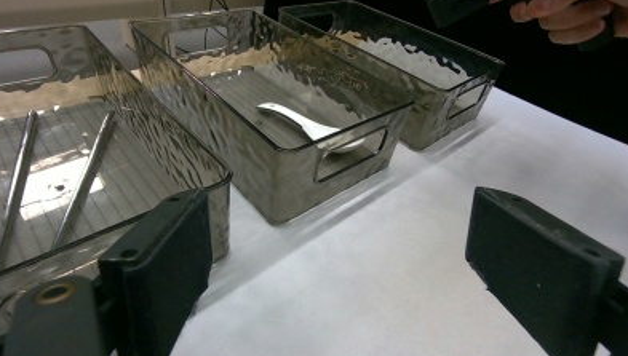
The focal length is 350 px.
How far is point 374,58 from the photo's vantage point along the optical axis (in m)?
0.381

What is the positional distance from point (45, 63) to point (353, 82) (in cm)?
29.7

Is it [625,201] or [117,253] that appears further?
[625,201]

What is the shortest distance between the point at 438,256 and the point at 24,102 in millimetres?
406

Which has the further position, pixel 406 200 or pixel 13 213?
pixel 406 200

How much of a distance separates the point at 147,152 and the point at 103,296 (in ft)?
0.914

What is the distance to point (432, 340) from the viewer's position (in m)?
0.223

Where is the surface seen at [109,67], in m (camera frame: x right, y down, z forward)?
(-0.184, -0.099, 0.311)

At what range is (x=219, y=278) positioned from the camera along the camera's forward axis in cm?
23.5

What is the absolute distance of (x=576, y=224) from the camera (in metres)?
0.333

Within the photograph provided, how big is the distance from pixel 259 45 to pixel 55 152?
0.876 feet

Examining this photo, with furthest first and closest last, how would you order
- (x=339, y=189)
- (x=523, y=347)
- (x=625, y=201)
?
(x=625, y=201), (x=339, y=189), (x=523, y=347)

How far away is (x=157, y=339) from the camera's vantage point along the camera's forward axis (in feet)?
0.217

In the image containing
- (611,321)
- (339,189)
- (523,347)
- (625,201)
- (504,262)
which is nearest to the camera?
(611,321)

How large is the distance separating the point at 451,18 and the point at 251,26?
10.27 inches

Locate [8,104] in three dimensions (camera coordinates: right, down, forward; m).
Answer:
(-0.288, -0.069, 0.325)

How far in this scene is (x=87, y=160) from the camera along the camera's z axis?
0.978 ft

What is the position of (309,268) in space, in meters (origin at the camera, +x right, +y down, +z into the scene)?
(-0.003, 0.066, 0.251)

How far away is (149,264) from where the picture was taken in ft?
0.210

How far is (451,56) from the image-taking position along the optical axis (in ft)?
1.543

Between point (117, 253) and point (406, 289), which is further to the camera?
point (406, 289)

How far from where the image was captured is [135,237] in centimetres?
7.1

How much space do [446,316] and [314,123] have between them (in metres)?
0.223
